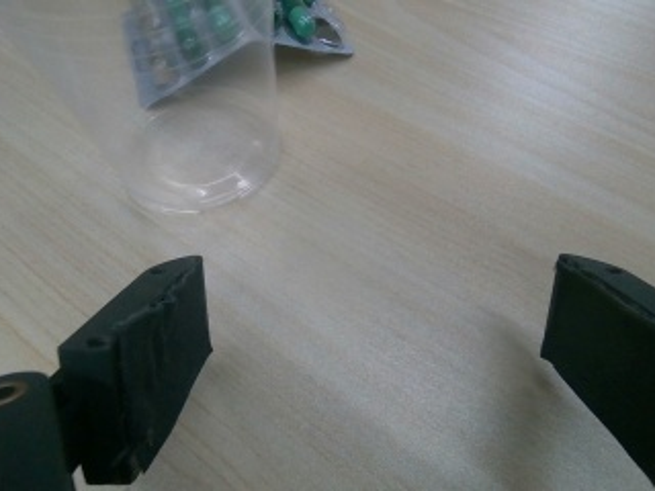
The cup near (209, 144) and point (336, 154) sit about 4.1 cm from each other.
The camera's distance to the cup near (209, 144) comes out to 14.2 cm.
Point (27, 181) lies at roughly 13.6 cm from the camera.
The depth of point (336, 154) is 14.1 cm.
